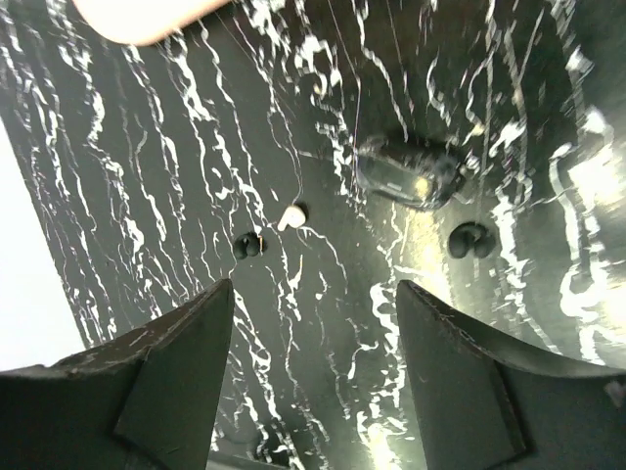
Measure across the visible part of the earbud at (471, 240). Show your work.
Physical span ≈ 2.9 cm
Edges: (448, 240), (494, 240)
Span in pixels = 494 − 448 = 46 px
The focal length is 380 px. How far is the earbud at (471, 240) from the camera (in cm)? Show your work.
Distance from the camera = focal length × physical span / span in pixels = 380 × 2.9 / 46 = 24.0 cm
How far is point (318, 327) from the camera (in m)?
0.344
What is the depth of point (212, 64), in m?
0.331
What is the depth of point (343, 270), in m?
0.315
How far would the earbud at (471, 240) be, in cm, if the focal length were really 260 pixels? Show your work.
Distance from the camera = focal length × physical span / span in pixels = 260 × 2.9 / 46 = 16.4 cm
